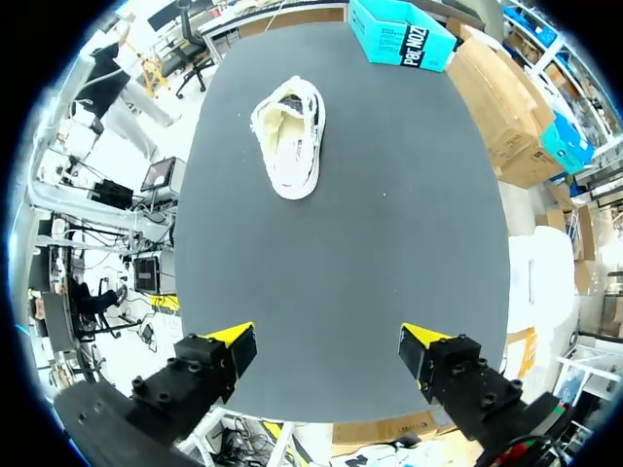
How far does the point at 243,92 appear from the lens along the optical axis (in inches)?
14.54

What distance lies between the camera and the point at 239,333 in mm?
84

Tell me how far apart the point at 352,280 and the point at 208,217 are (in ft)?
0.94

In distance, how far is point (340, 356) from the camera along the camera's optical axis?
30.4cm

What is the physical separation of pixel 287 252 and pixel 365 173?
0.613ft

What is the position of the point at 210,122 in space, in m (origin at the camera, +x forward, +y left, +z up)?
(0.367, 0.273, 0.303)

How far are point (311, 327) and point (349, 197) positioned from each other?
8.72 inches

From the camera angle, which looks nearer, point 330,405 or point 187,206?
point 330,405

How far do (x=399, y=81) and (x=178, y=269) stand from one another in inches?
25.83

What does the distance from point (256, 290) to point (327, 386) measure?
21.0 centimetres

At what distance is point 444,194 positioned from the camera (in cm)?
31.9

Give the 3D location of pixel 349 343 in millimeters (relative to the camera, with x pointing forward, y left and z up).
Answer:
(305, -41, -156)

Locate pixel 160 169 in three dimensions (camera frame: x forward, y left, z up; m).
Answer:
(0.835, 0.953, 0.453)

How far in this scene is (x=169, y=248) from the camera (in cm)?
101.1

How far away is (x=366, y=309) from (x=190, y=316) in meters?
0.34

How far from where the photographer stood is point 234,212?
338mm

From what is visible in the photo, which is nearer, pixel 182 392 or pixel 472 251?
pixel 182 392

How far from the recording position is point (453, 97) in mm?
340

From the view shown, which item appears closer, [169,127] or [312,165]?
[312,165]

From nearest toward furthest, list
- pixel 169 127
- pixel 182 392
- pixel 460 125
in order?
1. pixel 182 392
2. pixel 460 125
3. pixel 169 127

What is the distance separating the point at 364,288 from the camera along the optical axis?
31.3cm

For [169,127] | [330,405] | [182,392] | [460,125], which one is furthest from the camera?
[169,127]

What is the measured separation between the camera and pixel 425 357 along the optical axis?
0.07 m
